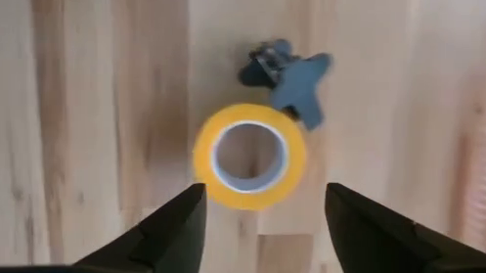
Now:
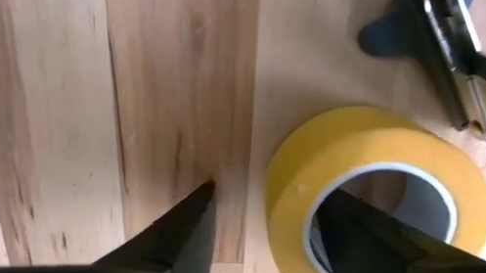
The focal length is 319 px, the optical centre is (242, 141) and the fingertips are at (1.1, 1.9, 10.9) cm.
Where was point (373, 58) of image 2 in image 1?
[247, 87]
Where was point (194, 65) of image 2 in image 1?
[156, 91]
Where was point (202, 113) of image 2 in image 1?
[162, 117]
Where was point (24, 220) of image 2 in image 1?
[58, 184]
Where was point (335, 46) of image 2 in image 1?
[229, 82]
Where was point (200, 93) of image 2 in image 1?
[160, 106]
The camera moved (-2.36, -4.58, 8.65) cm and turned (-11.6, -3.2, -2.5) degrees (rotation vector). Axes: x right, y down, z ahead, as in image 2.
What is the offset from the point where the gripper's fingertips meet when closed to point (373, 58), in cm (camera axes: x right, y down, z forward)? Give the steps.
Match in image 1: (247, 87)
Lens distortion: small
With the camera's turn undone = (247, 87) rotated by (11.6, 3.2, 2.5) degrees = (270, 18)
Parallax in x = 270 − 373 = -103 px
Pixels from centre = 270 − 242 = 28 px
Depth = (focal length × move right − pixels from centre × move ahead) ÷ parallax = (319 × (-2.36) − 28 × 8.65) ÷ (-103) = (-752.84 − 242.2) ÷ (-103) = -995.04 ÷ (-103) = 9.7 cm
Right of the camera = (x − centre x) × depth ÷ focal length = (373 − 242) × 9.7 ÷ 319 = 4.0 cm
Down from the camera = (y − centre y) × depth ÷ focal length = (58 − 141) × 9.7 ÷ 319 = -2.5 cm
Offset = (right, down, depth) − fingertips = (4.0, -2.5, 9.7) − (1.1, 1.9, 10.9) = (2.9, -4.4, -1.2) cm
Is that point where the fingertips would close? no
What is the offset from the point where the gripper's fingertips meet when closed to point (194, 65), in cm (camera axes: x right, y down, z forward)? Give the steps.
Match in image 1: (156, 91)
Lens distortion: small
With the camera's turn undone = (156, 91) rotated by (11.6, 3.2, 2.5) degrees = (174, 19)
Parallax in y = 19 − 65 = -46 px
Pixels from centre = 19 − 141 = -122 px
Depth = (focal length × move down − pixels from centre × move ahead) ÷ parallax = (319 × (-4.58) − (-122) × 8.65) ÷ (-46) = (-1461.02 − (-1055.3)) ÷ (-46) = -405.72 ÷ (-46) = 8.8 cm
Right of the camera = (x − centre x) × depth ÷ focal length = (194 − 242) × 8.8 ÷ 319 = -1.3 cm
Down from the camera = (y − centre y) × depth ÷ focal length = (65 − 141) × 8.8 ÷ 319 = -2.1 cm
Offset = (right, down, depth) − fingertips = (-1.3, -2.1, 8.8) − (1.1, 1.9, 10.9) = (-2.4, -4.0, -2.1) cm
Is that point where the fingertips would close? no
